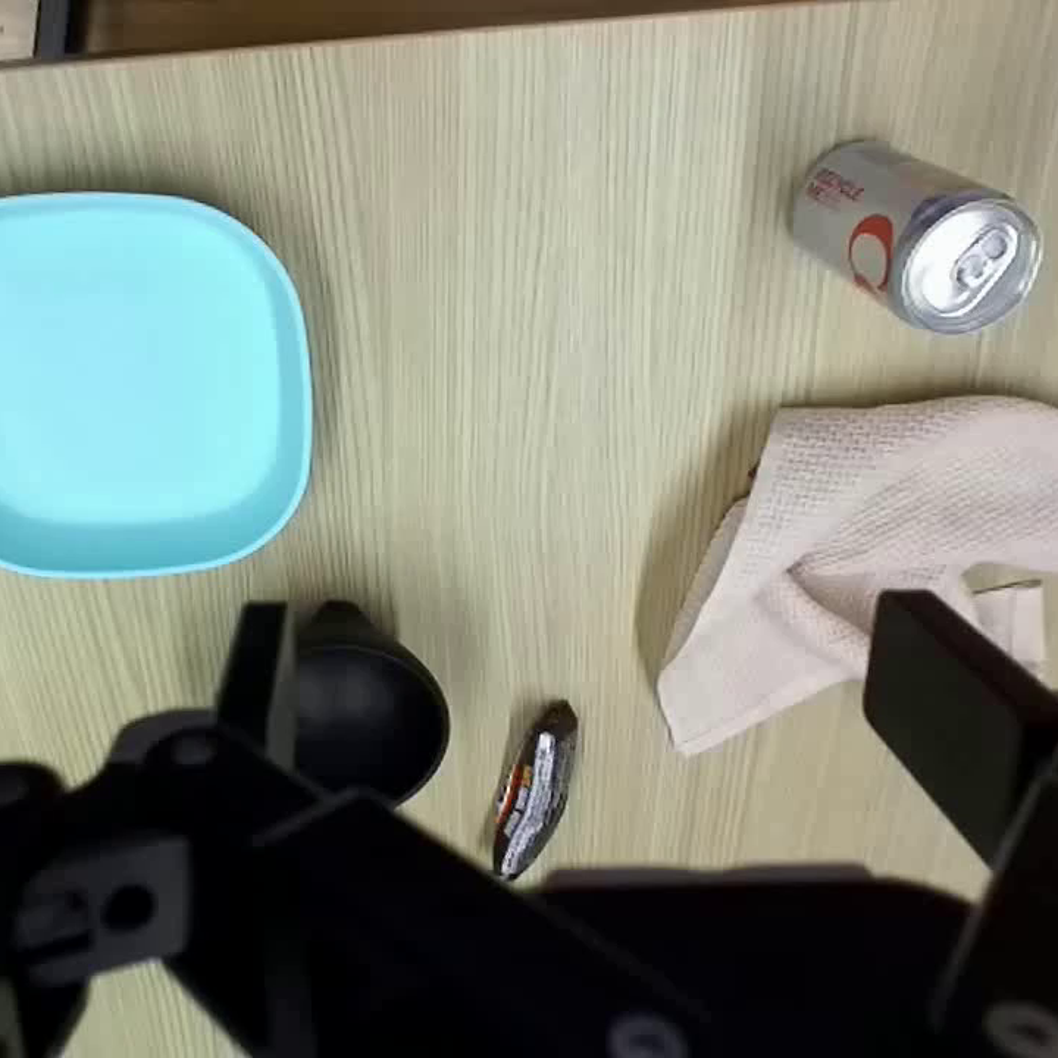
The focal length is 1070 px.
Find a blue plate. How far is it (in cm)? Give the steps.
Position in the image: (85, 313)
Edges: (94, 194), (94, 576)
Apparent size = 576 - 194 = 382 px
True size ≈ 18.3 cm
Depth = focal length · true size / apparent size = 1070 · 18.3 / 382 = 51.3 cm
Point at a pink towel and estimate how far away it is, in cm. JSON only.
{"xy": [908, 494], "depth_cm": 56.4}
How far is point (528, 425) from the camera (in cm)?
54.4
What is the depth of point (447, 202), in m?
0.48
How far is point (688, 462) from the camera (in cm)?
56.3
